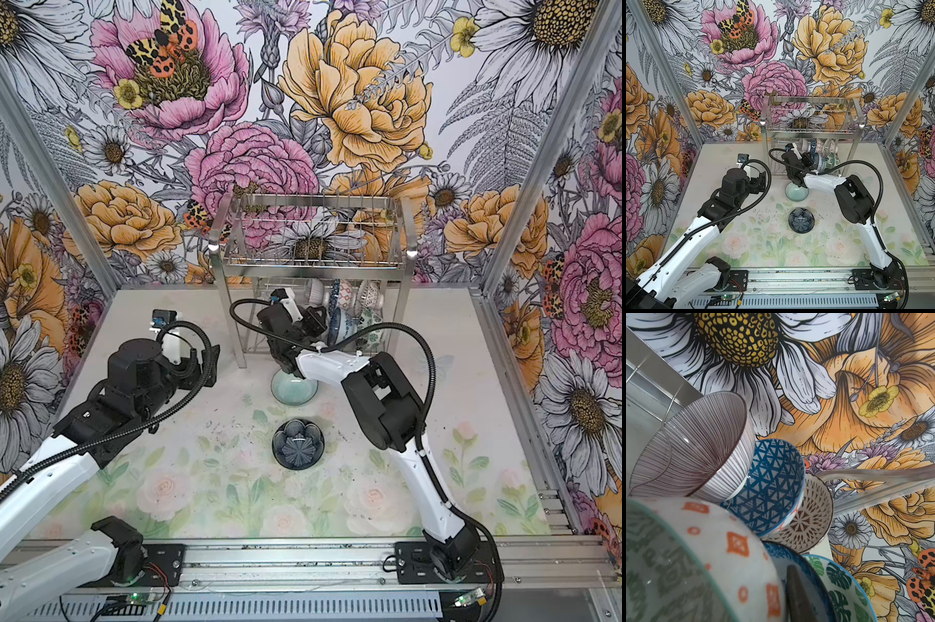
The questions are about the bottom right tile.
You point straight at the purple-lined bowl at x=700, y=452 after moving 3.2 inches left and 1.0 inches up.
In the gripper's frame, the green leaf bowl at x=836, y=577's up/down displacement from the approach line is 3.7 inches down.
To center on the green leaf bowl at x=836, y=577, the arm must translate right.
